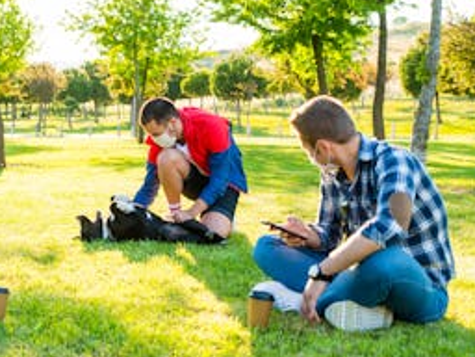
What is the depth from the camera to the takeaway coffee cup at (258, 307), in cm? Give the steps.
Edges: (260, 290), (260, 328)
True size across the line of sight ≈ 24.2 cm
Size in pixels = 328 - 290 = 38 px
Focal length ≈ 680 px
Depth = focal length · true size / size in pixels = 680 · 24.2 / 38 = 433.1 cm
